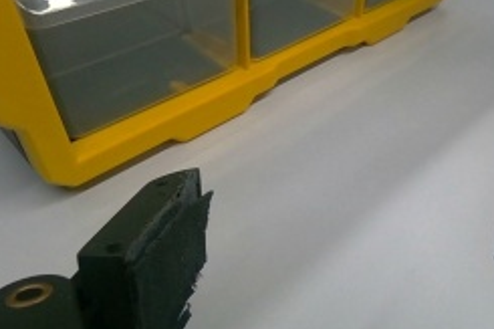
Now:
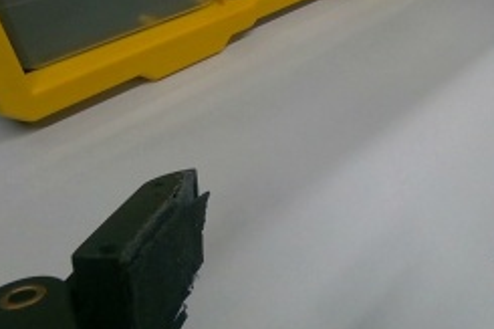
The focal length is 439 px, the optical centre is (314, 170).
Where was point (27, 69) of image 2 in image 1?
[72, 138]
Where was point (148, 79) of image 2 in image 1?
[178, 141]
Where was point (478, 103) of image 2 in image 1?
[491, 155]
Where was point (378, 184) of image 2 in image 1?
[397, 239]
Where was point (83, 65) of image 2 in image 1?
[121, 132]
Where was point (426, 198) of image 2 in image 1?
[444, 252]
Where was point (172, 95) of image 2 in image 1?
[201, 156]
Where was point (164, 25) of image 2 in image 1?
[193, 91]
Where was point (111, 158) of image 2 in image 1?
hidden
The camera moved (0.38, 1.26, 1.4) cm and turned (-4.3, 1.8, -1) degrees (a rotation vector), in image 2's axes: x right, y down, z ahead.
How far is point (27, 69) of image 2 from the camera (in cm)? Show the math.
In image 1: (72, 138)
Lens distortion: small
Corrected for the turn = (72, 138) rotated by (4.3, -1.8, 1) degrees = (52, 99)
Disparity in y = 99 − 69 = 30 px
Pixels from centre = 99 − 170 = -71 px
Depth = (focal length × move down − pixels from centre × move ahead) / disparity = (439 × 1.26 − (-71) × 1.4) / 30 = (553.14 − (-99.4)) / 30 = 652.54 / 30 = 21.8 cm
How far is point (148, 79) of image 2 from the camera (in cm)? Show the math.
In image 1: (178, 141)
Lens distortion: small
Corrected for the turn = (178, 141) rotated by (4.3, -1.8, 1) degrees = (162, 105)
Disparity in y = 105 − 79 = 26 px
Pixels from centre = 105 − 170 = -65 px
Depth = (focal length × move down − pixels from centre × move ahead) / disparity = (439 × 1.26 − (-65) × 1.4) / 26 = (553.14 − (-91)) / 26 = 644.14 / 26 = 24.8 cm
